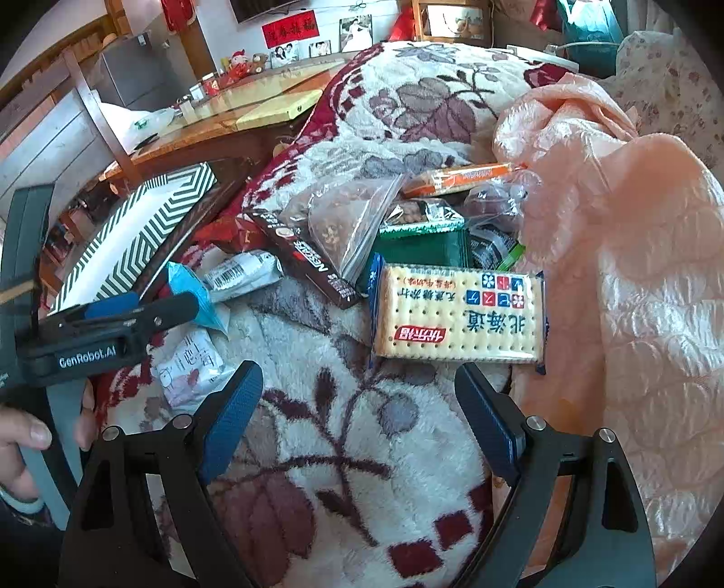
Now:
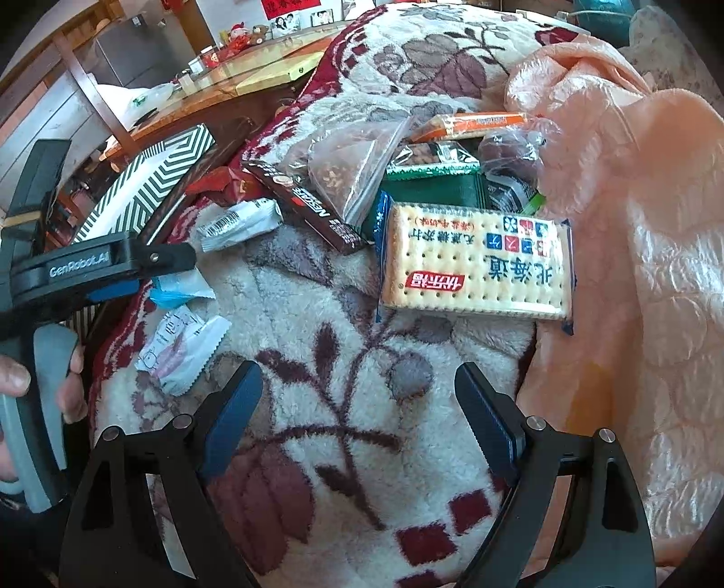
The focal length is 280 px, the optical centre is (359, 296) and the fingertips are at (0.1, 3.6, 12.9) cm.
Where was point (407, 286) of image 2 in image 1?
[396, 339]
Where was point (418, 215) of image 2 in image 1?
[406, 276]
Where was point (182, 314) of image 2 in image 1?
[202, 347]
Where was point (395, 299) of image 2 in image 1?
[385, 350]
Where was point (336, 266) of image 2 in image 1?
[334, 317]
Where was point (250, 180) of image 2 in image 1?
[253, 230]
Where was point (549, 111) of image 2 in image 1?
[533, 160]
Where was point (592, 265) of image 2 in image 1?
[566, 311]
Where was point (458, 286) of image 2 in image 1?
[440, 338]
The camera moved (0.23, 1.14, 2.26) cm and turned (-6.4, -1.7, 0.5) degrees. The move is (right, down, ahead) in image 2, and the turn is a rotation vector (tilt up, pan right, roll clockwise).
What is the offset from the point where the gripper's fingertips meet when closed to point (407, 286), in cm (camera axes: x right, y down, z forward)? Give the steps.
In image 1: (396, 339)
Lens distortion: small
Corrected for the turn = (396, 339) rotated by (6.4, 1.7, -0.5) degrees = (404, 307)
Disparity in y = 307 − 286 = 21 px
Pixels from centre = 307 − 296 = 11 px
Depth = (focal length × move down − pixels from centre × move ahead) / disparity = (280 × 1.14 − 11 × 2.26) / 21 = (319.2 − 24.86) / 21 = 294.34 / 21 = 14.0 cm
Right of the camera = (x − centre x) × depth / focal length = (407 − 359) × 14.0 / 280 = 2.4 cm
Down from the camera = (y − centre y) × depth / focal length = (286 − 296) × 14.0 / 280 = -0.5 cm
Offset = (right, down, depth) − fingertips = (2.4, -0.5, 14.0) − (0.1, 3.6, 12.9) = (2.3, -4.1, 1.1) cm
Would closing now pinch that exact spot? no
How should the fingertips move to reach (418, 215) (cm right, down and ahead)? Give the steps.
In image 1: (406, 276)
Lens distortion: too large to triangulate
Depth ≈ 13.9 cm
Right of the camera ≈ 3.1 cm
Down from the camera ≈ -4.2 cm
Offset = (right, down, depth) − fingertips = (3.1, -4.2, 13.9) − (0.1, 3.6, 12.9) = (3.0, -7.8, 1.0) cm
Would closing now pinch that exact spot? no
